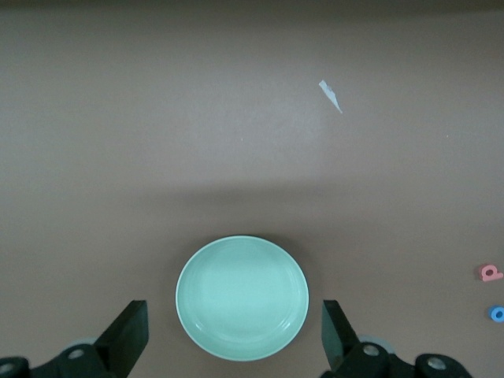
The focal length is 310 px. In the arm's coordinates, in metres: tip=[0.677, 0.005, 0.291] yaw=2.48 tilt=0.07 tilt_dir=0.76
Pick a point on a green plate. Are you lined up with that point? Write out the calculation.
Green plate: at (241, 298)
Going straight down, the gripper lands at: (249, 203)
Error right in the picture ≈ -0.017 m
Error up in the picture ≈ -0.148 m
Picture right, in the arm's axes = (cos(yaw), sin(yaw)) = (cos(2.48), sin(2.48)) = (-0.789, 0.614)
Picture up, in the arm's axes = (-sin(yaw), cos(yaw)) = (-0.614, -0.789)
Move = error right × picture right + error up × picture up = -0.017 × (-0.789, 0.614) + (-0.148) × (-0.614, -0.789) = (0.104, 0.106) m
New position = tip + move = (0.677, 0.005) + (0.104, 0.106) = (0.781, 0.111) m
Length of the move = √(0.104² + 0.106²) = 0.148 m
Lined up (within 0.02 m)? 0.148 ≥ 0.02, so no
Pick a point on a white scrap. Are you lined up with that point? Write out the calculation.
White scrap: at (331, 95)
Going straight down, the gripper lands at: (249, 203)
Error right in the picture ≈ 0.121 m
Error up in the picture ≈ 0.154 m
Picture right, in the arm's axes = (cos(yaw), sin(yaw)) = (cos(2.48), sin(2.48)) = (-0.789, 0.614)
Picture up, in the arm's axes = (-sin(yaw), cos(yaw)) = (-0.614, -0.789)
Move = error right × picture right + error up × picture up = 0.121 × (-0.789, 0.614) + 0.154 × (-0.614, -0.789) = (-0.190, -0.047) m
New position = tip + move = (0.677, 0.005) + (-0.190, -0.047) = (0.487, -0.042) m
Length of the move = √((-0.190)² + (-0.047)²) = 0.196 m
Lined up (within 0.02 m)? 0.196 ≥ 0.02, so no
